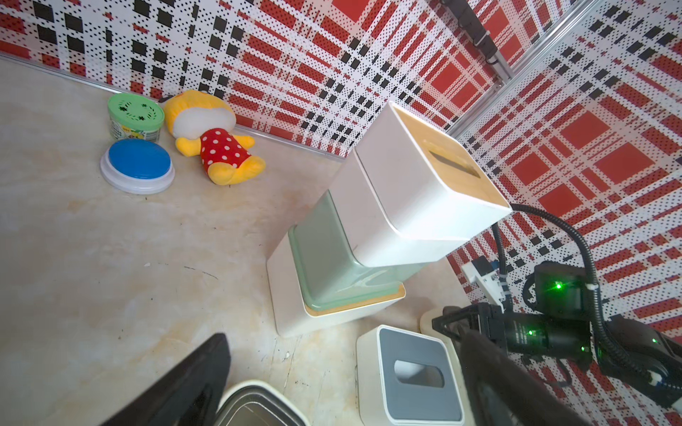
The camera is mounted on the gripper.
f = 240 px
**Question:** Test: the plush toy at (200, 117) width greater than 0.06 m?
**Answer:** yes

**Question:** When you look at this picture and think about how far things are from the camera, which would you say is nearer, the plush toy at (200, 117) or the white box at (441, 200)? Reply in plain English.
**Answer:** In the depth comparison of the plush toy at (200, 117) and the white box at (441, 200), the closer one is the white box.

